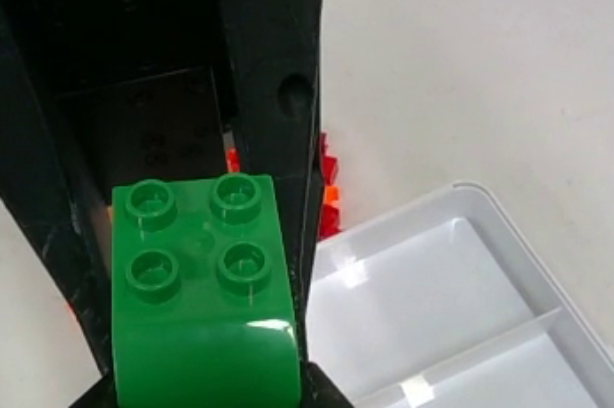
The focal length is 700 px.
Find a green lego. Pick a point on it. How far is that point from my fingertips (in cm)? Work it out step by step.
Where the fingertips would meet: at (218, 381), depth ~ 14.9 cm
Green lego: at (204, 313), depth ~ 12.3 cm
Forward = object depth - fingertip depth = 12.3 - 14.9 = -2.6 cm
Right of the fingertips ~ -0.1 cm
Down from the fingertips ~ -1.5 cm
Straight-line distance = sqrt(forward**2 + right**2 + down**2) = sqrt((-2.6)**2 + (-0.1)**2 + (-1.5)**2) = 3.0 cm
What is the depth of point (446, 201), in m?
0.470
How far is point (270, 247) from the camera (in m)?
0.132
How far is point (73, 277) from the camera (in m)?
0.162
